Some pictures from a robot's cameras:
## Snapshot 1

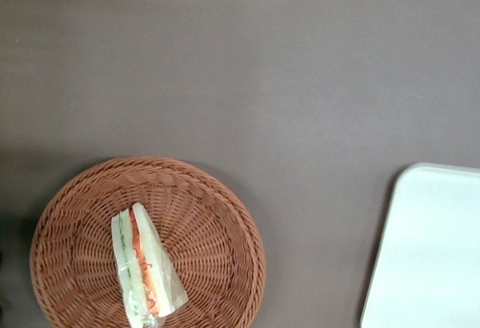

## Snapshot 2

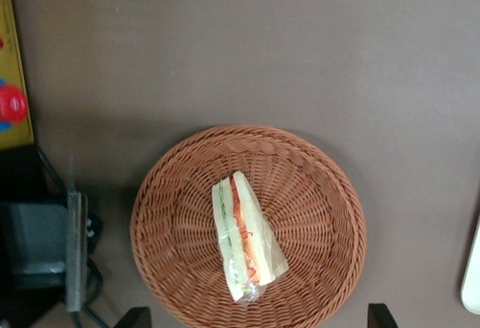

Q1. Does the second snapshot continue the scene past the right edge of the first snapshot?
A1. no

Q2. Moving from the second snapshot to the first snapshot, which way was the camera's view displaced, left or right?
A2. right

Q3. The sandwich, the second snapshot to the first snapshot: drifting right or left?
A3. left

